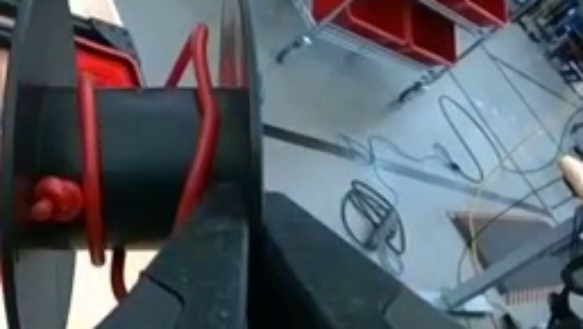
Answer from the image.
1. How far does the camera sit from pixel 137,148 (metres)? Digits only.
0.12
2. Distance of the small black spool at pixel 112,166 from camera < 0.05 metres?
no
3. how far away is pixel 370,289 from the camera in this shot
Use metres. Digits only.
0.07
4. Find the distance between pixel 461,277 and the camera. Use metres. Digits only.
3.34
5. Range to pixel 445,98 (metres)? Digits only.
4.80
6. Checking: how far is pixel 418,157 from the small black spool at pixel 112,166 (metres)? Digits only.
3.82
